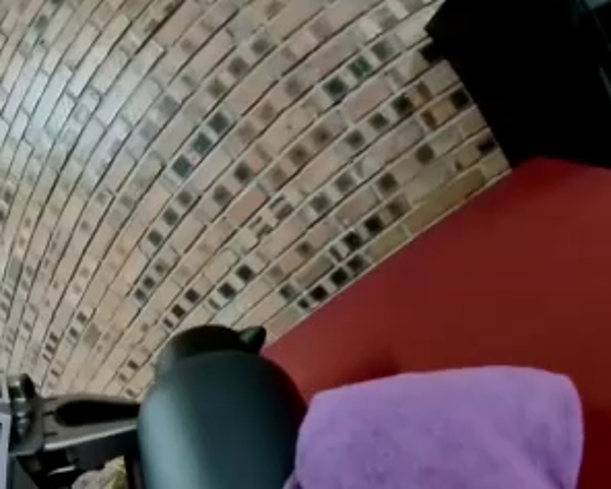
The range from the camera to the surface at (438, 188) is 76 cm.
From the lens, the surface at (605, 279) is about 20 cm away.
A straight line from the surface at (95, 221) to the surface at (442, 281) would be 92 cm long.
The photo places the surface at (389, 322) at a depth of 39 cm.
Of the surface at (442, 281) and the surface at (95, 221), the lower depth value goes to the surface at (442, 281).
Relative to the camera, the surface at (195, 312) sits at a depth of 92 cm.
